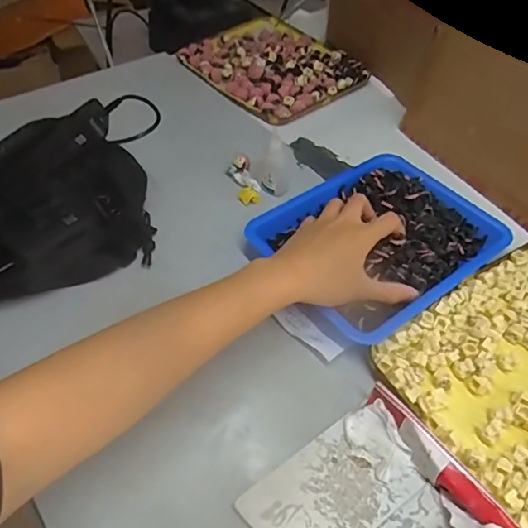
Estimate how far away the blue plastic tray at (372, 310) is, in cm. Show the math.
Edges: (322, 314), (472, 203)
Real size ≈ 18.2 cm
Size in pixels = √((472 − 322)² + (314 − 203)²) = 187 px
Focal length ≈ 480 px
Distance = focal length × real size ÷ size in pixels = 480 × 18.2 ÷ 187 = 46.7 cm
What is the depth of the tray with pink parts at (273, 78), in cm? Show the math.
Edges: (177, 53), (369, 75)
Real size ≈ 29.1 cm
Size in pixels = √((369 − 177)² + (75 − 53)²) = 193 px
Distance = focal length × real size ÷ size in pixels = 480 × 29.1 ÷ 193 = 72.4 cm
